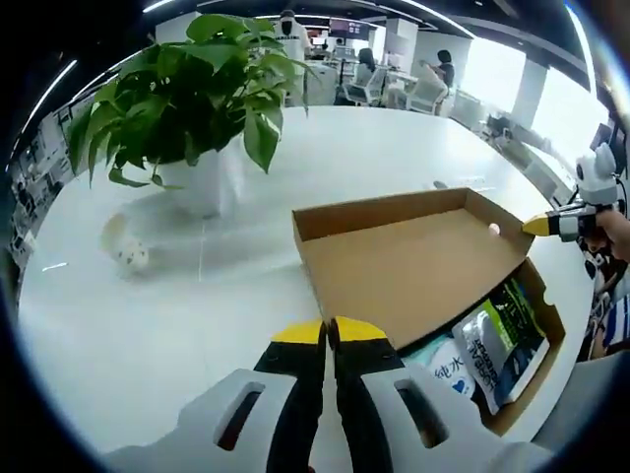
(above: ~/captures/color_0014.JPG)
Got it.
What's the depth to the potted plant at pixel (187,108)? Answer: approximately 166 millimetres
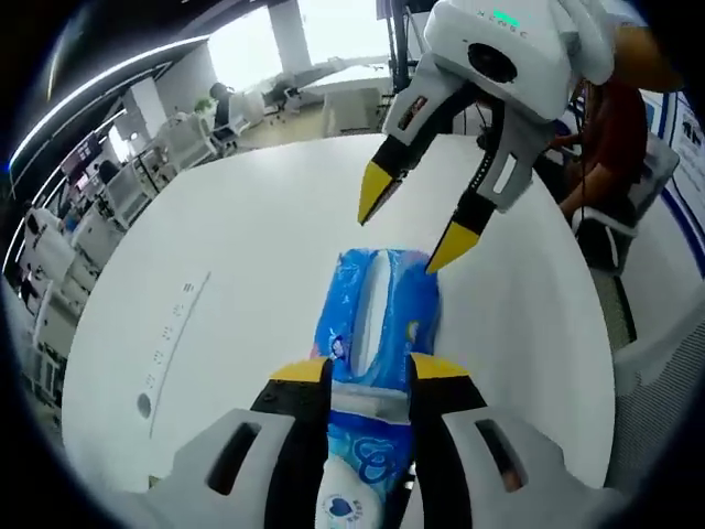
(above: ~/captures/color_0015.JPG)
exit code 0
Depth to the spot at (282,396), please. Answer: approximately 77 millimetres
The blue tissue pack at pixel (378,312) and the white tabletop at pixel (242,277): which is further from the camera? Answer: the white tabletop
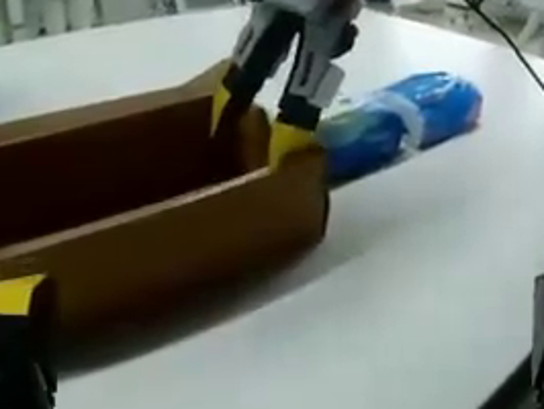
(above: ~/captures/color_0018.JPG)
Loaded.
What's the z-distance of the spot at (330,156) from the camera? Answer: approximately 431 millimetres
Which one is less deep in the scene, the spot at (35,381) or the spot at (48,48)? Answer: the spot at (35,381)
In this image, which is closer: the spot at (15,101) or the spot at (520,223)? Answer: the spot at (520,223)
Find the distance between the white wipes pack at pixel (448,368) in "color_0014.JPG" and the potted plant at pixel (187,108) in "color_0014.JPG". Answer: approximately 371 millimetres
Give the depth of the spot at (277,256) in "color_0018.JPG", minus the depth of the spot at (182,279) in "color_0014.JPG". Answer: 106 millimetres
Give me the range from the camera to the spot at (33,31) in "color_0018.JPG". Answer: approximately 2714 millimetres
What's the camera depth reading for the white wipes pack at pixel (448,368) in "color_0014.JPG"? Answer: approximately 132 millimetres
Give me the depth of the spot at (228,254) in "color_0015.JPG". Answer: approximately 327 millimetres
